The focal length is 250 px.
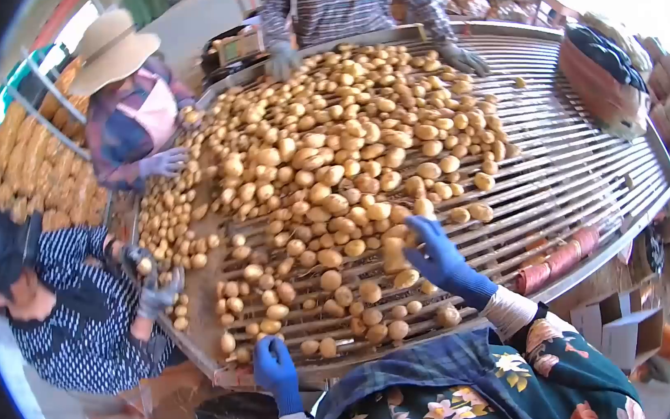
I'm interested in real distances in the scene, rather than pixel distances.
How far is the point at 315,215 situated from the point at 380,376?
0.37 metres

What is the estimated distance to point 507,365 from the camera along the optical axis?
0.554 feet

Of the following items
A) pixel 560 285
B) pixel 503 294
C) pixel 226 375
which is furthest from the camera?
pixel 226 375

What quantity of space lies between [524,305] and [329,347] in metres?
0.37

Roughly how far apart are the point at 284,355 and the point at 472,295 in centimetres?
35.2

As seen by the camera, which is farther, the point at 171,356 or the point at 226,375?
the point at 171,356

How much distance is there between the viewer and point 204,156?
72.7cm

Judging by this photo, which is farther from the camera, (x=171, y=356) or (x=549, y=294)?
(x=171, y=356)

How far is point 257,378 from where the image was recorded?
0.40 meters

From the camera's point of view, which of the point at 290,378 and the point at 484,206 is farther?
the point at 484,206

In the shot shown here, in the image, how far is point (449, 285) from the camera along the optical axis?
35.0 cm

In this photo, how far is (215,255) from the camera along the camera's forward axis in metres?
0.59

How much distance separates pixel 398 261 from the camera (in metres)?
0.47

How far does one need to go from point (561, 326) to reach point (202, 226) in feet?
2.69

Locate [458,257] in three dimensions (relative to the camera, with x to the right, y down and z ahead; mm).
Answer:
(197, 77, 367)

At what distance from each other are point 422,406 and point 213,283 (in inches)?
22.52

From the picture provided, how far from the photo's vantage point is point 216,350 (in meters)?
0.51

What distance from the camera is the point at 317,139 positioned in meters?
0.58

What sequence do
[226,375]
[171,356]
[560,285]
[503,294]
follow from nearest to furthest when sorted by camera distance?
[503,294], [560,285], [226,375], [171,356]

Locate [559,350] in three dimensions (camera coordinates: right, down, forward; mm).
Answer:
(227, 144, 148)

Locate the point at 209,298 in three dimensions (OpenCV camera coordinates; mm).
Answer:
(-333, 229, 572)

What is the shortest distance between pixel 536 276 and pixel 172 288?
30.53 inches

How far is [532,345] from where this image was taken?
20.2 cm
